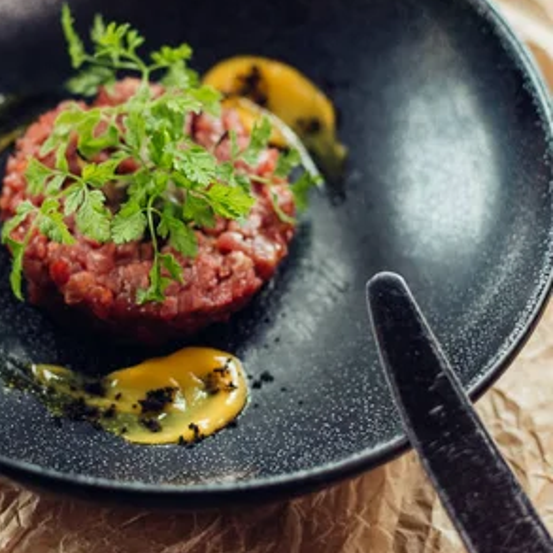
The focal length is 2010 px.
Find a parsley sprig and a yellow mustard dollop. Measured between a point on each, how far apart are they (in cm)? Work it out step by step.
Parsley sprig: pixel (138, 161), depth ~ 57.9 cm
Yellow mustard dollop: pixel (153, 395), depth ~ 56.0 cm
Gap in the image plane ~ 6.5 cm
Depth gap = 57.9 - 56.0 = 1.9 cm
Distance = sqrt(gap in the image plane**2 + depth gap**2) = sqrt(6.5**2 + 1.9**2) = 6.8 cm
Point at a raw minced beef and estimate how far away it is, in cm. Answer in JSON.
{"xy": [129, 265], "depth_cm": 57.1}
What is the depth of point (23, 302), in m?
0.590
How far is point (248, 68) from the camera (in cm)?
65.7
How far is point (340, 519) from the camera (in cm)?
55.6
